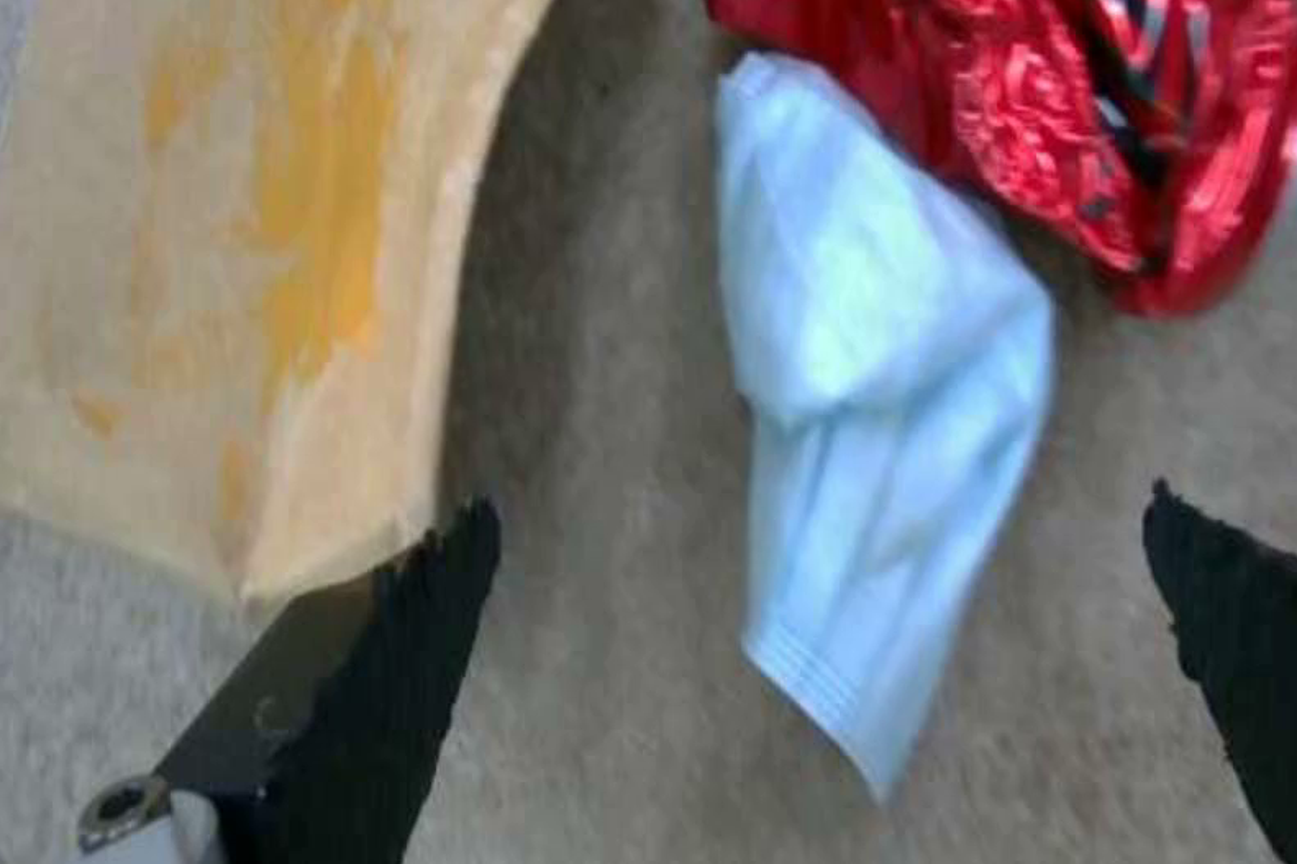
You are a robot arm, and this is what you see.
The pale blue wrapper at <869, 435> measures 64 mm across.
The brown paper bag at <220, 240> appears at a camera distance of 140 mm.
